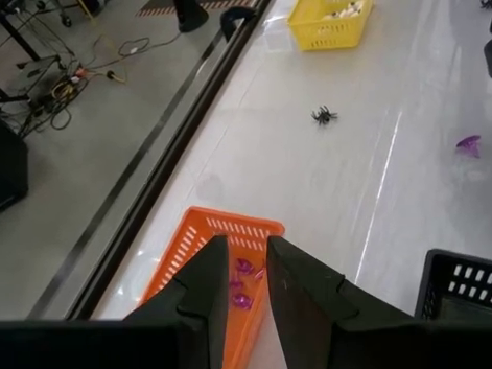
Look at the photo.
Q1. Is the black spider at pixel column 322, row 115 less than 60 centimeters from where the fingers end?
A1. Yes.

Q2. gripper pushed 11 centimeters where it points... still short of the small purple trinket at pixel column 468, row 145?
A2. Yes.

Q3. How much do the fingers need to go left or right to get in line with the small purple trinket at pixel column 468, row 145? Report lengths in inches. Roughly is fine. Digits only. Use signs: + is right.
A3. 10

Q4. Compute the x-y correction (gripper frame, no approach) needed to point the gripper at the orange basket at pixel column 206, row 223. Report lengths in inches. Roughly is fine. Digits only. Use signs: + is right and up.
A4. [-1, -4]

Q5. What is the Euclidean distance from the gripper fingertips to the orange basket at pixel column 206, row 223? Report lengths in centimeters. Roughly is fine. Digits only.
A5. 27

